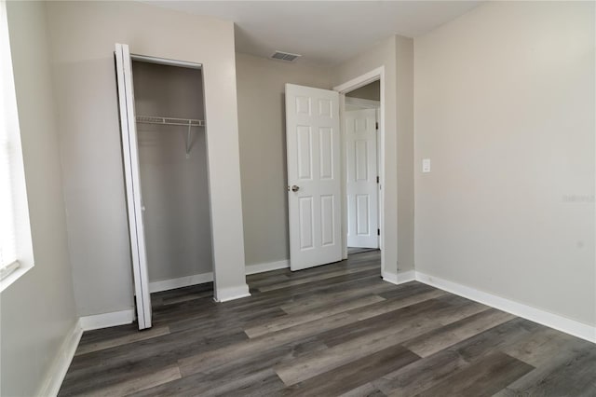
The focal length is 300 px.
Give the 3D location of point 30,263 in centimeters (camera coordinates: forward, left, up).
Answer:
(149, 133, -32)

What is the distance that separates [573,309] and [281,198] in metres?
2.76

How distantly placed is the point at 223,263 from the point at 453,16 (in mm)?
2995

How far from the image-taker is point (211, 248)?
296 centimetres

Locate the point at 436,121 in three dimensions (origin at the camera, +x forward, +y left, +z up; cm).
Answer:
(289, -134, 74)

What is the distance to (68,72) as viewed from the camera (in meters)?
2.16

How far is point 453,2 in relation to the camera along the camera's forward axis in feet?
7.93

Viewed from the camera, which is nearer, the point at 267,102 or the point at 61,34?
the point at 61,34

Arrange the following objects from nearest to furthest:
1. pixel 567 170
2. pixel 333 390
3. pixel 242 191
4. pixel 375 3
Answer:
pixel 333 390
pixel 567 170
pixel 375 3
pixel 242 191

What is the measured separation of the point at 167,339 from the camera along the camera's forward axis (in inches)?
81.8

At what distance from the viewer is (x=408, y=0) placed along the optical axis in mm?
2377

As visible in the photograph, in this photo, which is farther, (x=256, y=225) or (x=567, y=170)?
(x=256, y=225)

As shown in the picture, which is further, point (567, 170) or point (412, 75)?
point (412, 75)

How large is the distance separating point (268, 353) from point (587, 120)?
8.21ft

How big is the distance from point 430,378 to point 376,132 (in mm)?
3491

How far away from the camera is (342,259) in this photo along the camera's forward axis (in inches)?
156

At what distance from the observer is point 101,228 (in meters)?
2.27

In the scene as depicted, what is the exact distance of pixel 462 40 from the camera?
263 cm

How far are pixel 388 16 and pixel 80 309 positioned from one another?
3442mm

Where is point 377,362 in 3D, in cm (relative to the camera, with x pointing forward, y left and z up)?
(177, -47, -97)

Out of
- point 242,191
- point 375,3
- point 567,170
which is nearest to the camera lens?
point 567,170

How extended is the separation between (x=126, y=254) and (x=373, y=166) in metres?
3.41

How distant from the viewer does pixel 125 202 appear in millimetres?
2326
